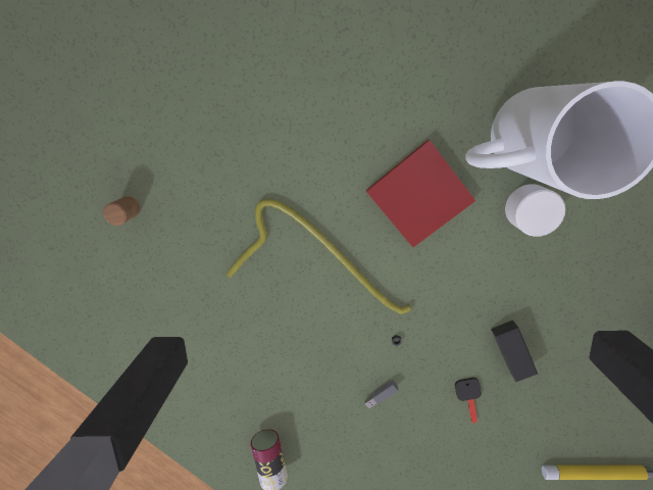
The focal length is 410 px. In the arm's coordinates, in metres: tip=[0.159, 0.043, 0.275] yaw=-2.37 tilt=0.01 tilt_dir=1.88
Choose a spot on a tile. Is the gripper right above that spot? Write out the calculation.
Tile: at (420, 194)
Spot straight below the gripper: (355, 172)
Error right in the picture: about 0.060 m
Error up in the picture: about -0.020 m
Picture right, in the arm's axes = (cos(yaw), sin(yaw)) = (cos(-2.37), sin(-2.37)) = (-0.717, -0.697)
Picture up, in the arm's axes = (-sin(yaw), cos(yaw)) = (0.697, -0.717)
Move = error right * picture right + error up * picture up = 0.060 * (-0.717, -0.697) + (-0.020) * (0.697, -0.717) = (-0.057, -0.027) m
New position = tip + move = (0.159, 0.043) + (-0.057, -0.027) = (0.102, 0.016) m
Length of the move = sqrt((-0.057)^2 + (-0.027)^2) = 0.063 m
Lined up (within 0.02 m)? 0.063 >= 0.02, so no
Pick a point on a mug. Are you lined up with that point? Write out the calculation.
Mug: at (583, 140)
Spot straight below the gripper: (355, 172)
Error right in the picture: about 0.191 m
Error up in the picture: about 0.025 m
Picture right, in the arm's axes = (cos(yaw), sin(yaw)) = (cos(-2.37), sin(-2.37)) = (-0.717, -0.697)
Picture up, in the arm's axes = (-sin(yaw), cos(yaw)) = (0.697, -0.717)
Move = error right * picture right + error up * picture up = 0.191 * (-0.717, -0.697) + 0.025 * (0.697, -0.717) = (-0.120, -0.151) m
New position = tip + move = (0.159, 0.043) + (-0.120, -0.151) = (0.039, -0.108) m
Length of the move = sqrt((-0.120)^2 + (-0.151)^2) = 0.193 m
Lined up (within 0.02 m)? 0.193 >= 0.02, so no
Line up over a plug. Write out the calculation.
Plug: at (382, 393)
Spot straight below the gripper: (355, 172)
Error right in the picture: about 0.027 m
Error up in the picture: about -0.242 m
Picture right, in the arm's axes = (cos(yaw), sin(yaw)) = (cos(-2.37), sin(-2.37)) = (-0.717, -0.697)
Picture up, in the arm's axes = (-sin(yaw), cos(yaw)) = (0.697, -0.717)
Move = error right * picture right + error up * picture up = 0.027 * (-0.717, -0.697) + (-0.242) * (0.697, -0.717) = (-0.188, 0.155) m
New position = tip + move = (0.159, 0.043) + (-0.188, 0.155) = (-0.029, 0.198) m
Length of the move = sqrt((-0.188)^2 + 0.155^2) = 0.244 m
Lined up already (within 0.02 m)? 0.244 >= 0.02, so no
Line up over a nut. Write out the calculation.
Nut: at (398, 342)
Spot straight below the gripper: (355, 172)
Error right in the picture: about 0.044 m
Error up in the picture: about -0.183 m
Picture right, in the arm's axes = (cos(yaw), sin(yaw)) = (cos(-2.37), sin(-2.37)) = (-0.717, -0.697)
Picture up, in the arm's axes = (-sin(yaw), cos(yaw)) = (0.697, -0.717)
Move = error right * picture right + error up * picture up = 0.044 * (-0.717, -0.697) + (-0.183) * (0.697, -0.717) = (-0.159, 0.101) m
New position = tip + move = (0.159, 0.043) + (-0.159, 0.101) = (0.000, 0.144) m
Length of the move = sqrt((-0.159)^2 + 0.101^2) = 0.188 m
Lined up already (within 0.02 m)? 0.188 >= 0.02, so no
